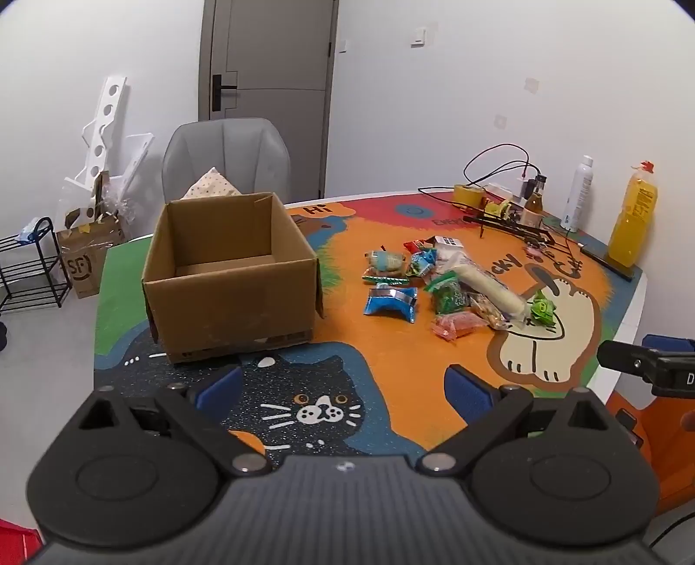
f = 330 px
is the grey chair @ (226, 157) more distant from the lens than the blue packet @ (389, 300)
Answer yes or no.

yes

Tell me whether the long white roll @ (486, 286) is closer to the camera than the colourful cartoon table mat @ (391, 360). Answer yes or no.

no

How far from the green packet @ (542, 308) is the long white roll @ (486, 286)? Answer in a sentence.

The segment joining the long white roll @ (486, 286) and the green packet @ (542, 308) has a length of 92 mm.

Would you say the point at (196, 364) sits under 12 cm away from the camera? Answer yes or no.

no

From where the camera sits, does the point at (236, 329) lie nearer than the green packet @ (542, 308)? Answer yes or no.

yes

